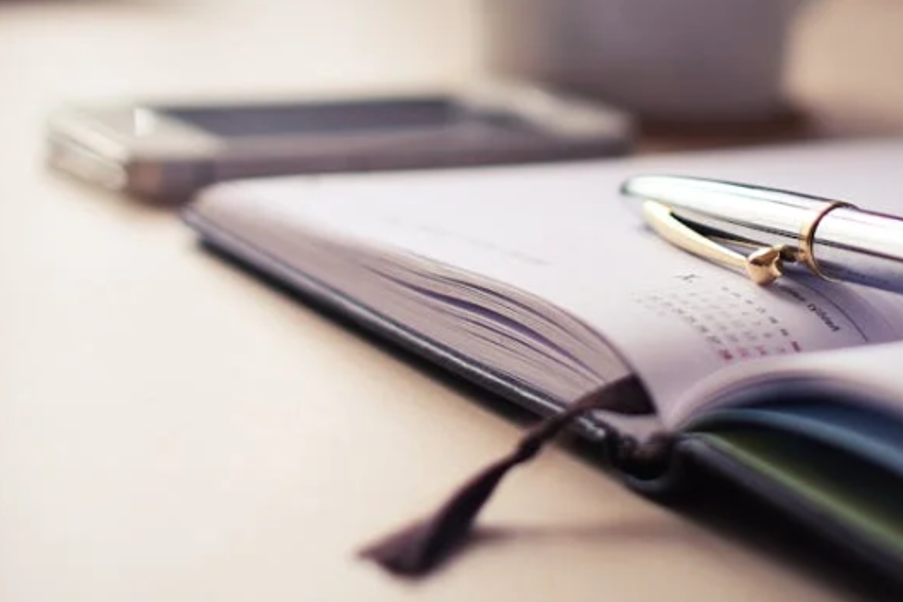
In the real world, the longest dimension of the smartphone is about 13.1 centimeters.
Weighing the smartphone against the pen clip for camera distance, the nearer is the pen clip.
